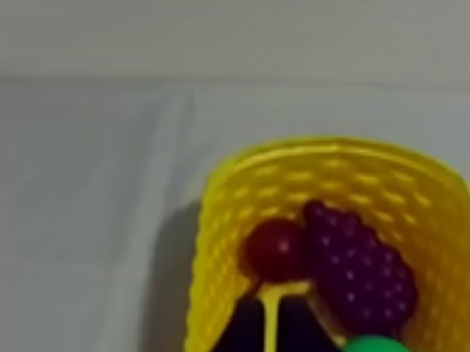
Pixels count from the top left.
Point to the yellow basket, then give the depth in cm. Answer unknown if you can't see it.
Answer: x=452, y=212, 41 cm
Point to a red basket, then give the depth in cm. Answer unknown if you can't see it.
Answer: unknown
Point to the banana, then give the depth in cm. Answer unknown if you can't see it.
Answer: unknown
Do you have the small red fruit in sight?
Answer: Yes.
